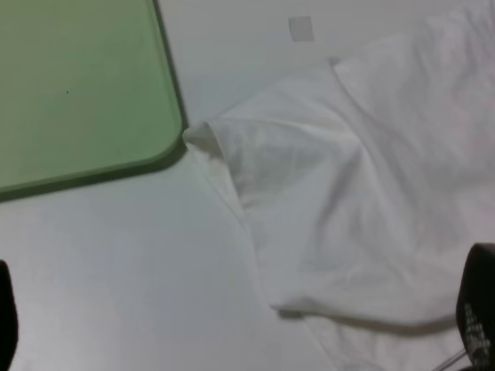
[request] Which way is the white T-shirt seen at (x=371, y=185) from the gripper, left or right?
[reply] Right
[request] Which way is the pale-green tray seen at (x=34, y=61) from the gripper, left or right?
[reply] Left
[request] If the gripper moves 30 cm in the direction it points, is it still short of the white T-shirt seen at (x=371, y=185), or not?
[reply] Nope
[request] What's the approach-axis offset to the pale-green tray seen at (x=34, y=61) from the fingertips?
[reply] 348 mm
